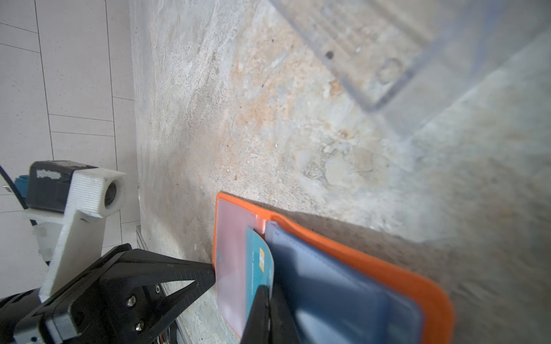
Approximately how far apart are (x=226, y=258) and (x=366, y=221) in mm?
111

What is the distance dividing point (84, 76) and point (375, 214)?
698mm

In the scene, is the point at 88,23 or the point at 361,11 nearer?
the point at 361,11

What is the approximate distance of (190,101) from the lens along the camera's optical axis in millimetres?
203

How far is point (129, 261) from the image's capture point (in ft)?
0.536

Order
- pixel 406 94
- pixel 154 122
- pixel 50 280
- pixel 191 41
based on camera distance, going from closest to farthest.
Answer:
pixel 406 94 → pixel 50 280 → pixel 191 41 → pixel 154 122

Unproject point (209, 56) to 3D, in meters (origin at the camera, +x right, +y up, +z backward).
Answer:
(-0.048, 0.102, -0.163)

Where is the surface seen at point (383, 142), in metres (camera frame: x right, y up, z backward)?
(0.041, 0.014, -0.067)

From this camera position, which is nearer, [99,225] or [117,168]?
[99,225]

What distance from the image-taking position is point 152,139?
1.176ft

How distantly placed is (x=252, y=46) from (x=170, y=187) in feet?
0.744

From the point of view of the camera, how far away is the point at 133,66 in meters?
0.470

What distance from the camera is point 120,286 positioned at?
14.0cm

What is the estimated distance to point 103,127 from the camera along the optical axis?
0.519 metres

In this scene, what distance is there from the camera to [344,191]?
0.260 ft

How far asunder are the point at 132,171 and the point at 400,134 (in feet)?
2.192

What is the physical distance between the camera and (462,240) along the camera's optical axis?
54 mm
